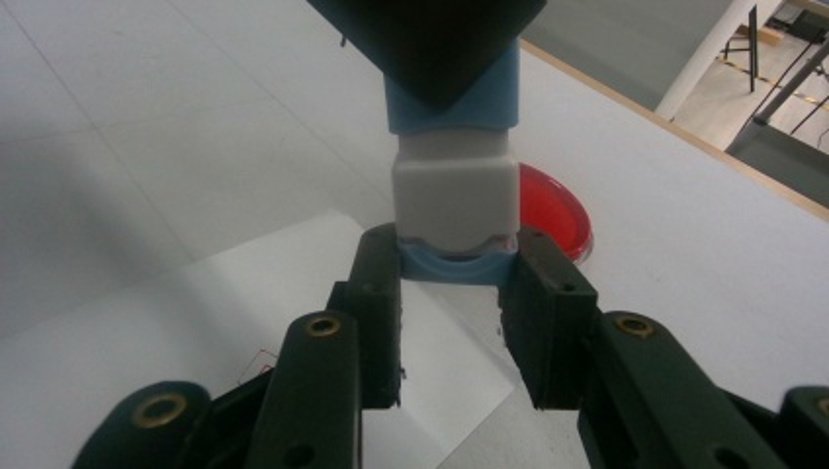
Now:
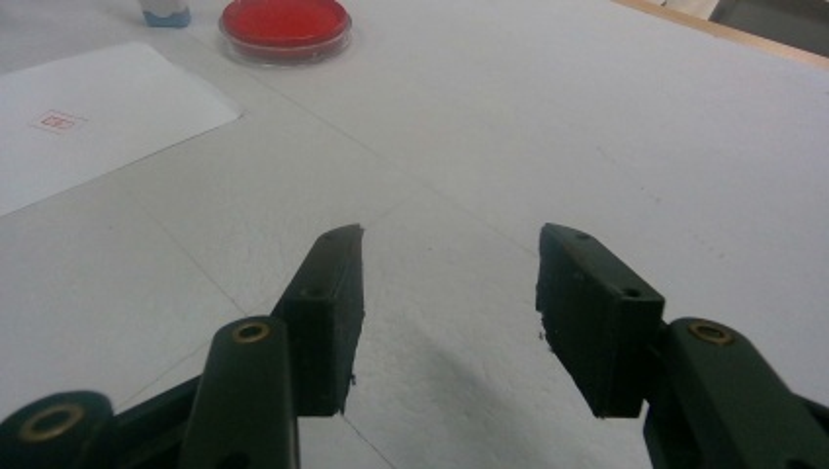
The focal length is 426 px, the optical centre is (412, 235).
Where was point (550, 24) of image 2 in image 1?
[754, 233]
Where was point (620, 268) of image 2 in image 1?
on the gripper
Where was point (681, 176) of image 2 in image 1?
out of view
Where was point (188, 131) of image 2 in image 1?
[464, 420]
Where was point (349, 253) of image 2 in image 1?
on the gripper
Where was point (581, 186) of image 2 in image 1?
out of view
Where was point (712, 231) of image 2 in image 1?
out of view
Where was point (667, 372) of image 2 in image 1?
on the gripper
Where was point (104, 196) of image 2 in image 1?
out of view
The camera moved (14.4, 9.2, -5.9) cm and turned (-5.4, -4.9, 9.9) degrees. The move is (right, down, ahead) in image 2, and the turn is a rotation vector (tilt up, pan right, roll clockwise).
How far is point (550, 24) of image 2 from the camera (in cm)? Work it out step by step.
Match in image 1: (754, 233)
Lens distortion: small
With the camera's turn undone = (754, 233) rotated by (5.4, 4.9, -9.9) degrees = (813, 124)
Parallax in x = 813 - 550 = 263 px
Pixels from centre = 813 - 412 = 401 px
Depth = (focal length · move right - pixels from centre · move ahead) / parallax = (426 · 14.4 - 401 · (-5.9)) / 263 = (6134.4 - (-2365.9)) / 263 = 8500.3 / 263 = 32.3 cm
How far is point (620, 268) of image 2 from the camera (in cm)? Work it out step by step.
Match in image 1: it moves with the camera, so can't triangulate
Depth ≈ 7.8 cm
